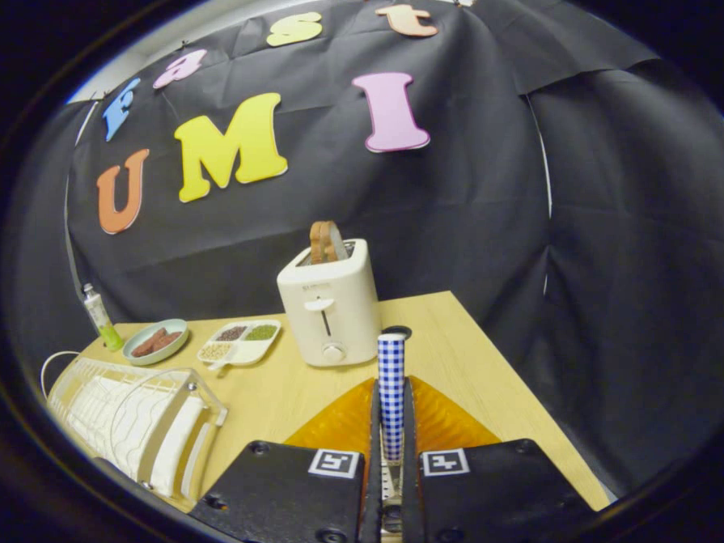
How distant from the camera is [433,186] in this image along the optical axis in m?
0.616

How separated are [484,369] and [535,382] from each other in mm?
704

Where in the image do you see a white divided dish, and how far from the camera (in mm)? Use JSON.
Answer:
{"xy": [240, 341], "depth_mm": 450}

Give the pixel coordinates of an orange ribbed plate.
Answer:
[346,426]

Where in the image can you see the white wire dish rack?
(128, 414)

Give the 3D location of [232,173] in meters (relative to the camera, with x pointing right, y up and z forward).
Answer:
(-0.355, 0.299, 0.590)

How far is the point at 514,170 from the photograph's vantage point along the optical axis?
0.581m

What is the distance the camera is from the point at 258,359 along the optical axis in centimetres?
39.9

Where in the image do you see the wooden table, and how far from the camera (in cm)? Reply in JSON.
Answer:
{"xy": [459, 360], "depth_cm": 32.7}

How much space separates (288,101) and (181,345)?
2.445 feet

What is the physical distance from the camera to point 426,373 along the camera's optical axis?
31.1 centimetres

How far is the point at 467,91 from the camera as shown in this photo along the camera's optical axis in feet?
1.698

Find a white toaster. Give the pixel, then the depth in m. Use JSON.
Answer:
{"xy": [330, 308], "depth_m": 0.321}

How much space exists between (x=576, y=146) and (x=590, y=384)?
0.739 m

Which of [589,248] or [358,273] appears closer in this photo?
[358,273]

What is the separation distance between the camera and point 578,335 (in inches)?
20.33

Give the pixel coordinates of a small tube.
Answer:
(99, 316)

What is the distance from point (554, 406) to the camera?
584mm

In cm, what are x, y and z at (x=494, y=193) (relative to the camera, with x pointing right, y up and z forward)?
(35.1, 24.8, 60.9)

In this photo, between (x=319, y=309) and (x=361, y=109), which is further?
(x=361, y=109)

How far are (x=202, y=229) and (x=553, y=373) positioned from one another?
1.200 meters

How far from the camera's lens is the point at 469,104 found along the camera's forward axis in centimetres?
53.2

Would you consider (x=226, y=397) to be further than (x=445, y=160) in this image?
No
